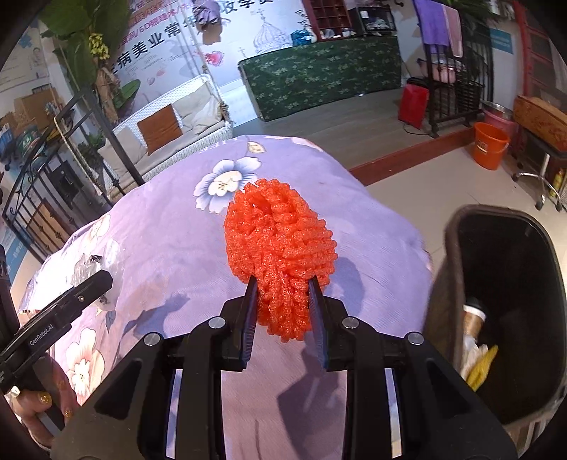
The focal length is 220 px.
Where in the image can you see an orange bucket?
(491, 144)

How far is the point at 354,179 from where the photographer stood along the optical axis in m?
0.280

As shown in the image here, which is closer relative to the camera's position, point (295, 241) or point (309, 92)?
point (295, 241)

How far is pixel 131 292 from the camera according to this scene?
25.9cm

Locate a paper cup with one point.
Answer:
(473, 318)

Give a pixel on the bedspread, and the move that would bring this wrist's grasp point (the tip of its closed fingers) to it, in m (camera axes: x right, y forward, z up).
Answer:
(160, 240), offset (-0.214, 0.200, 0.017)

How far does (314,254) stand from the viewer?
0.388 ft

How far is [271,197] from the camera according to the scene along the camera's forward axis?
5.28 inches

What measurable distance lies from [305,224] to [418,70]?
280.1 centimetres

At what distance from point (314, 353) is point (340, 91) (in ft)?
8.130

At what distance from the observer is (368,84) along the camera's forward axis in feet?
6.364

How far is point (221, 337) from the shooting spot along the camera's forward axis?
0.069m

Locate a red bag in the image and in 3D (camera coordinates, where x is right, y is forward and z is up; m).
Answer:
[413, 102], at (0.920, 1.164, 0.909)

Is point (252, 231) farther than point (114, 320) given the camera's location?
No

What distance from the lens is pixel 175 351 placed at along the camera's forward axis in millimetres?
63

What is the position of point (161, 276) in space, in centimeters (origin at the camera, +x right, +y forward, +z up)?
(-17.1, 26.3, -6.5)

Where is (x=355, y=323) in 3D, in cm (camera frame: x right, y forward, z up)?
(2.7, 7.4, -3.6)

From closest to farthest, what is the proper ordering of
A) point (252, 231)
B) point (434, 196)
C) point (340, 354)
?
point (340, 354) → point (252, 231) → point (434, 196)

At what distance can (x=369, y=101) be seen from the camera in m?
1.810

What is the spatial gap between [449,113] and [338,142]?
2.907 ft

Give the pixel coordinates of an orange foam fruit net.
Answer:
[280, 240]

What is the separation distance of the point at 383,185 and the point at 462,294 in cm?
111.8

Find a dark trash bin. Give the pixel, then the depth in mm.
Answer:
(457, 283), 167 mm
